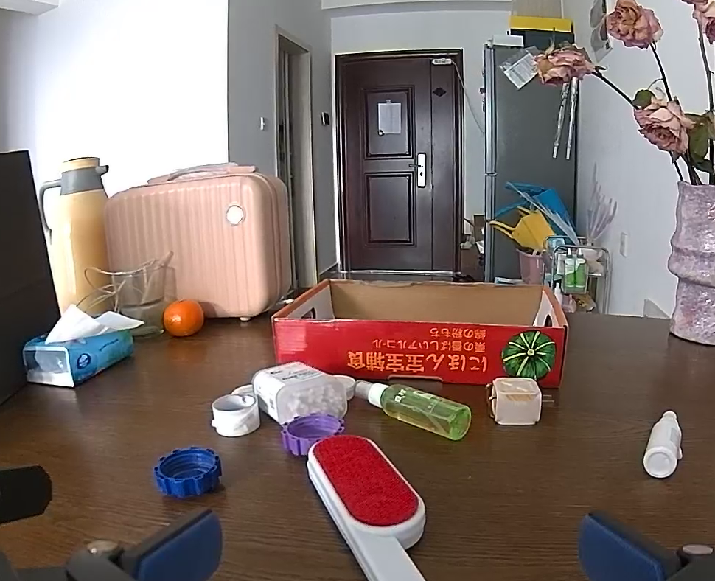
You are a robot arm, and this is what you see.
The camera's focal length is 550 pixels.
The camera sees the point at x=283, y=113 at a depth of 414 cm.
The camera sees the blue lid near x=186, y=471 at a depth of 42 cm.
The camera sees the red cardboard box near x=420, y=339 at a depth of 59 cm.
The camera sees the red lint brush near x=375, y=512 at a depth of 32 cm.
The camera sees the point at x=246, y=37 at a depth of 321 cm.
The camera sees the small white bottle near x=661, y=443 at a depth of 38 cm.
